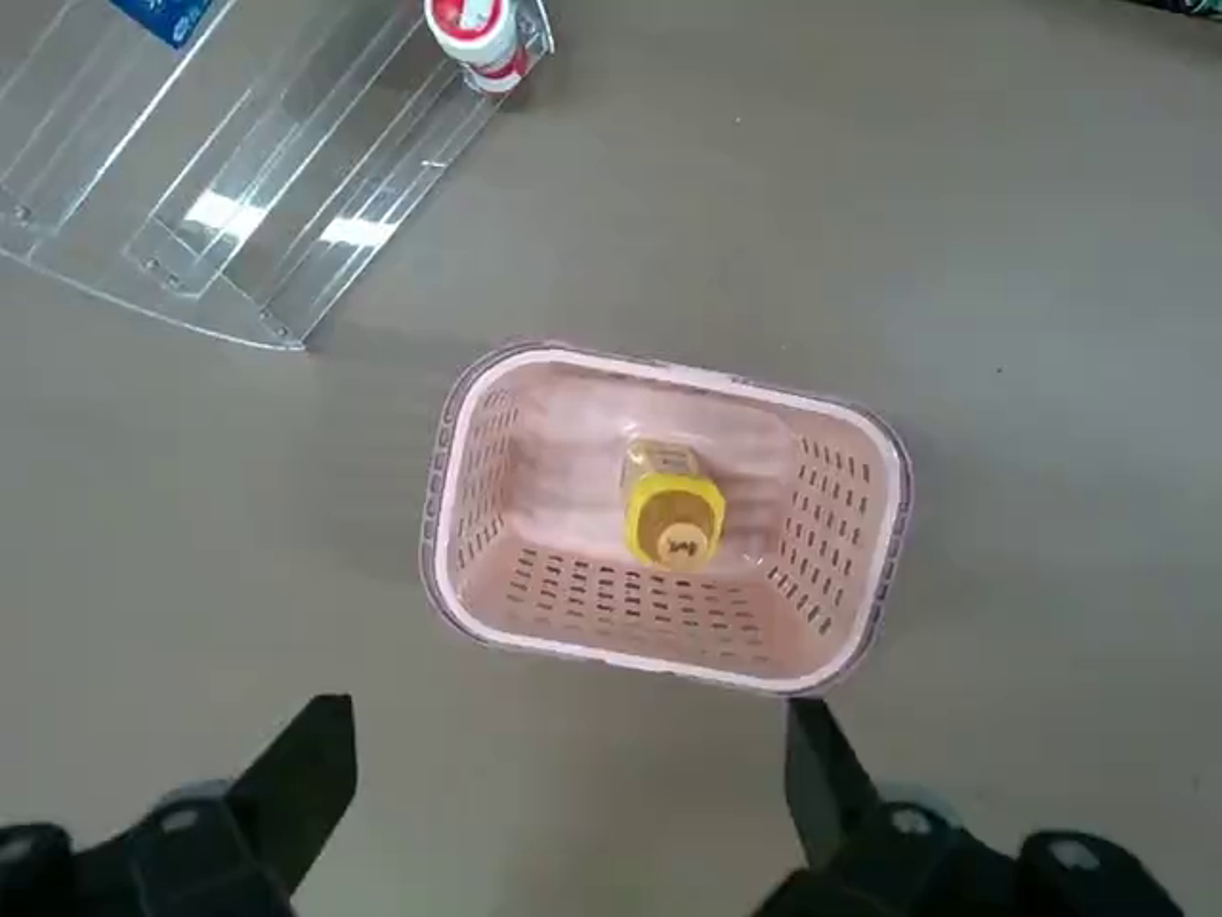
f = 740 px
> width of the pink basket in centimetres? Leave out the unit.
19.1
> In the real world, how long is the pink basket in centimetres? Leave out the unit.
30.3
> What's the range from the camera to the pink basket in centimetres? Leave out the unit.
53.4
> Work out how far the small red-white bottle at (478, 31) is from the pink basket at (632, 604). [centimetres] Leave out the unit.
39.4
